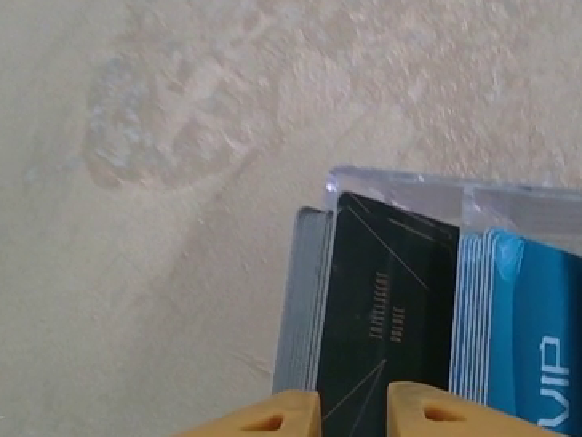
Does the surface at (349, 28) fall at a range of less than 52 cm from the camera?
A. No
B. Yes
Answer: B.
